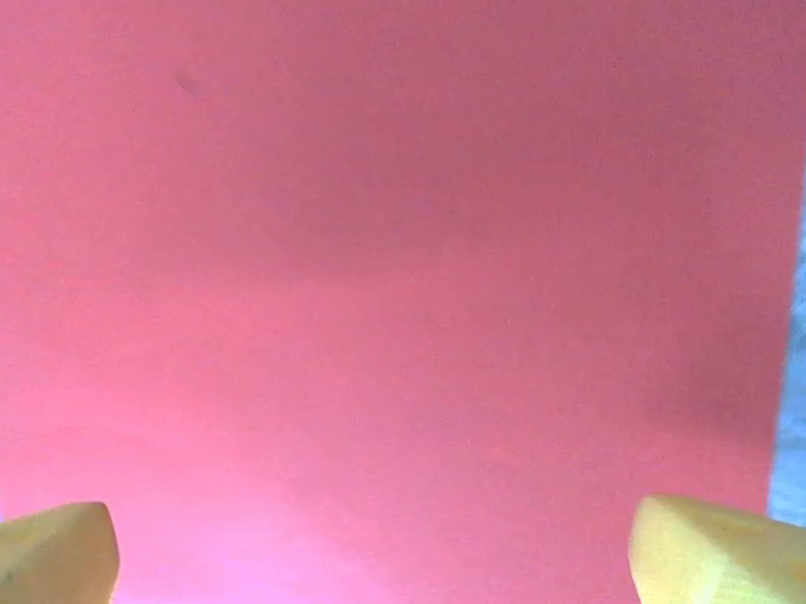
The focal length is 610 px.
With respect to the gripper tips, the lateral displacement of the red paper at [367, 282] is 0.1 centimeters left.
To line the gripper up with the red paper in its own frame, it must move 2.3 centimeters up.
Counting only the direction the gripper points, the red paper is ahead of the jaw tips by 4.2 centimeters.
